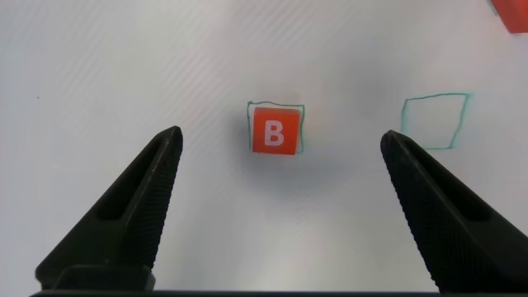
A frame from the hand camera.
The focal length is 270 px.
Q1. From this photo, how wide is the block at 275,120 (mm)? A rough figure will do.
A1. Best guess: 30 mm.

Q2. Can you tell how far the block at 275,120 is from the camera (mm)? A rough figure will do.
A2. Looks like 177 mm.

